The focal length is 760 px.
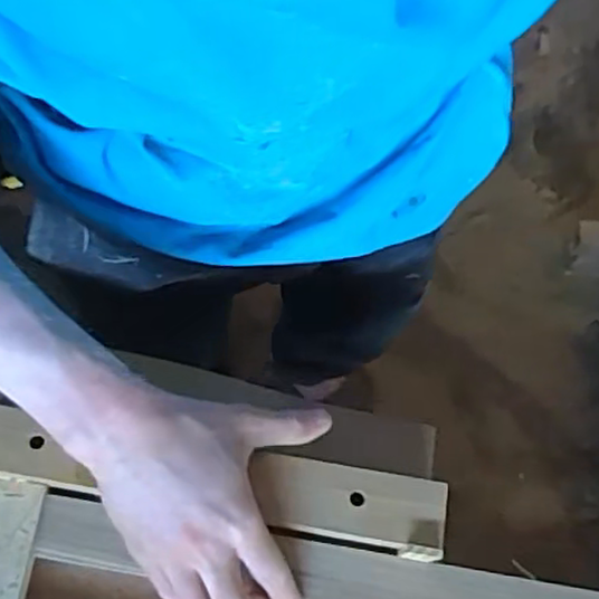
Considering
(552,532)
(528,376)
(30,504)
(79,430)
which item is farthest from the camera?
(528,376)

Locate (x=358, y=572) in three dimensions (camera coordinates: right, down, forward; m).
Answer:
(0.037, 0.173, 0.467)

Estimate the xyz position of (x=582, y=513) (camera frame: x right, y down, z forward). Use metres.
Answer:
(0.478, 0.366, 1.289)

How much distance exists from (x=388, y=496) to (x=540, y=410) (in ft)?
3.405

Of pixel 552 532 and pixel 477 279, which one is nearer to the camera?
pixel 552 532

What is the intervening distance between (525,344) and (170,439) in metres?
1.178

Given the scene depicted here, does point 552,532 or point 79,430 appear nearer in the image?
point 79,430

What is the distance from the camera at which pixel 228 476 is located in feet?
1.323

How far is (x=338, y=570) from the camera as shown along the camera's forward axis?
46.5cm

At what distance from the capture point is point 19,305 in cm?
36.6

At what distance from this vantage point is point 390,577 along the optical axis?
1.542 ft

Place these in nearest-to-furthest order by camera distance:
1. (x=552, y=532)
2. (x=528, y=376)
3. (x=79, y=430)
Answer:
(x=79, y=430), (x=552, y=532), (x=528, y=376)

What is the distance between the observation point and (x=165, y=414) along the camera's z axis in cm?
39.7

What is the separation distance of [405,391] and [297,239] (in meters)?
0.948

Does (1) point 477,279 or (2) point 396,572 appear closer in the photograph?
(2) point 396,572

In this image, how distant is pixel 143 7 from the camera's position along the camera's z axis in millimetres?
281

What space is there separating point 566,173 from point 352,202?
1231mm

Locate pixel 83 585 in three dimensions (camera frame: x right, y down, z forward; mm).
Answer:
(-138, 182, 462)

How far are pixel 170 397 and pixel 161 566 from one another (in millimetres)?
97

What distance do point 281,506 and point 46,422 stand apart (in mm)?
151

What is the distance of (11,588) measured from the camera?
43.6 cm

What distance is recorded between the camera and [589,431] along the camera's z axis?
1.403m

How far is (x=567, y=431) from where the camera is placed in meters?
1.405
